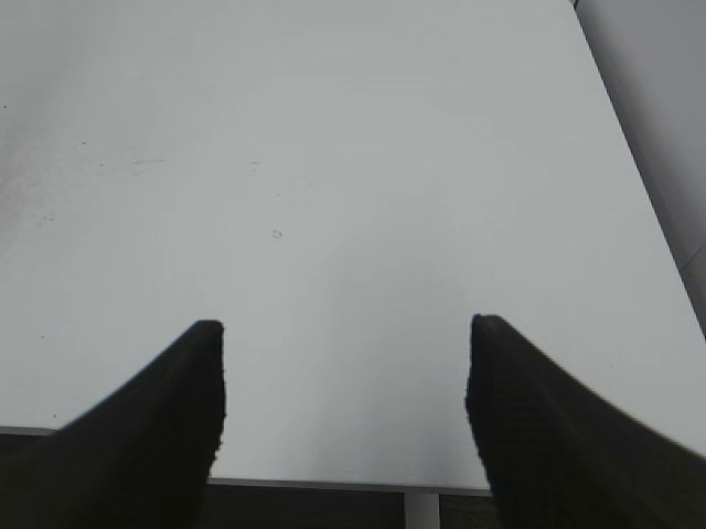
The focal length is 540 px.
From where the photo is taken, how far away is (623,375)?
0.360 metres

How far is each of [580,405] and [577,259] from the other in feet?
1.172

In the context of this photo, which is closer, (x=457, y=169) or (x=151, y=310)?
(x=151, y=310)

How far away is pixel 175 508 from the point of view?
0.090m

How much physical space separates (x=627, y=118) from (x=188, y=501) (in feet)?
1.889

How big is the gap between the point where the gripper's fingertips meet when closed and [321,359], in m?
0.243

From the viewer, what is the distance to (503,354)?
0.323 ft

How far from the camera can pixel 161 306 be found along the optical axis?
374 mm

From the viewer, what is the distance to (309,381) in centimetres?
34.8

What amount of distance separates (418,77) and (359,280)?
9.56 inches

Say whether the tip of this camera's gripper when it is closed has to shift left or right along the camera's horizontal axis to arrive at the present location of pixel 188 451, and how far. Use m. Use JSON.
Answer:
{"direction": "left", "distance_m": 0.028}

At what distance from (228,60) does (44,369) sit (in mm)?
331

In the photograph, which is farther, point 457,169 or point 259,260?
point 457,169

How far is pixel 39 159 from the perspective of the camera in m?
0.447

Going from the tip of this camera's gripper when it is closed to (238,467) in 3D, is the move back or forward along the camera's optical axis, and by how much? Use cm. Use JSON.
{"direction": "forward", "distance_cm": 19.5}

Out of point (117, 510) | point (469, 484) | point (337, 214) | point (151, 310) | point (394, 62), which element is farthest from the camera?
point (394, 62)

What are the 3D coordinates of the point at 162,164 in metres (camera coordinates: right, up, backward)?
(-0.160, 0.066, -0.452)

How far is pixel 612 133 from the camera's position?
1.633 ft

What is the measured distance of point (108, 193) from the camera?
1.413 feet

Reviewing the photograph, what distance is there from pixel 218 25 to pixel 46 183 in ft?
0.808

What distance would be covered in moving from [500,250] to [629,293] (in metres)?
0.096

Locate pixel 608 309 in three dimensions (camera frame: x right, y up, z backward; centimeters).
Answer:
(18.0, -4.6, -38.9)

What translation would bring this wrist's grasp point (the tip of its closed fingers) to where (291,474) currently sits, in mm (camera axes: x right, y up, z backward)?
(-36, -108, -194)

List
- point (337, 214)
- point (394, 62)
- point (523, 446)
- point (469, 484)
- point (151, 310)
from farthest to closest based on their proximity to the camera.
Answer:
point (394, 62) → point (337, 214) → point (151, 310) → point (469, 484) → point (523, 446)

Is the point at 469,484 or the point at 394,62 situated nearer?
the point at 469,484

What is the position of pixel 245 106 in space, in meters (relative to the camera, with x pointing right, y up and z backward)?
(-0.101, 0.127, -0.497)

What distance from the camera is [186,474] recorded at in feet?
0.311
